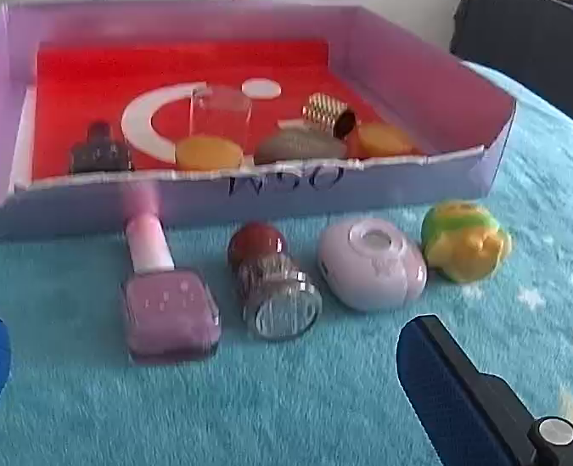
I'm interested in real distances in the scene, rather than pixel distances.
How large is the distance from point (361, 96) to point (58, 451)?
364 millimetres

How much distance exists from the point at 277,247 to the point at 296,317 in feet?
0.110

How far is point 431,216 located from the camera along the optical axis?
0.253 meters

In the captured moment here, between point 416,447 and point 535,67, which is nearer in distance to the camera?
point 416,447

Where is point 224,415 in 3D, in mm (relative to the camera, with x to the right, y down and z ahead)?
(-20, 64, 174)

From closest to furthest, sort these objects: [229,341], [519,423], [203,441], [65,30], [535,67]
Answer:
[519,423], [203,441], [229,341], [65,30], [535,67]

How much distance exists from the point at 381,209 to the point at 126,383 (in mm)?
175

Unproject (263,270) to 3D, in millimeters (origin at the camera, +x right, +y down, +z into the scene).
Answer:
(-9, 14, 203)

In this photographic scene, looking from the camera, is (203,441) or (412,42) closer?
(203,441)

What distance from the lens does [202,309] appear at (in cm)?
18.9

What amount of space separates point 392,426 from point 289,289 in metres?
0.065

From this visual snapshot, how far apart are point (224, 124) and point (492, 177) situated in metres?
0.176

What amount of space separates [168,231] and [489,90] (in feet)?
0.708

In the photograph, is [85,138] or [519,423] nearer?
[519,423]

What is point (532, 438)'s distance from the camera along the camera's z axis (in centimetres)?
7.5

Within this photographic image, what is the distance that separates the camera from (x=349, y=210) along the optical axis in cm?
28.4

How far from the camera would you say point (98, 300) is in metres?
0.207

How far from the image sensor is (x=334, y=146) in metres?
0.308

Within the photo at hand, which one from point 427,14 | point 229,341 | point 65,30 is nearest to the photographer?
point 229,341

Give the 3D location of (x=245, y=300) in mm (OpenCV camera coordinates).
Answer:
(-15, 26, 200)

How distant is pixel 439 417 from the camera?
0.316 ft

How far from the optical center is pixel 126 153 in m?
0.261

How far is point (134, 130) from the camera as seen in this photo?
1.081 feet
